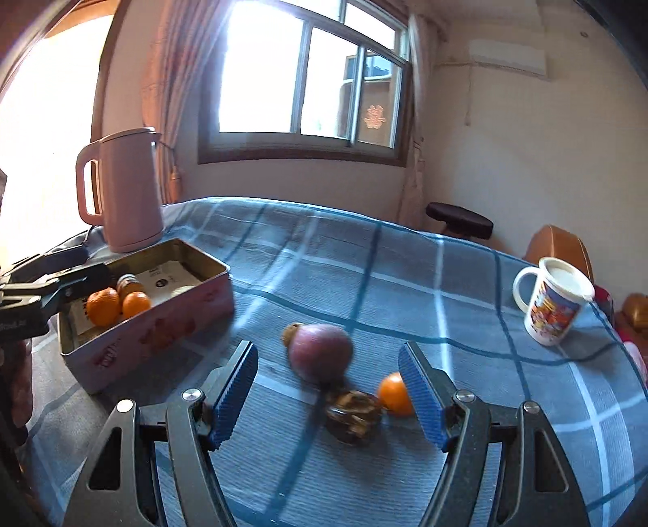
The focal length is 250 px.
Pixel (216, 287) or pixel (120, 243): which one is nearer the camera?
Pixel (216, 287).
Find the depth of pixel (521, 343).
0.243 meters.
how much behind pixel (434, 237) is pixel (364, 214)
1.640 meters.
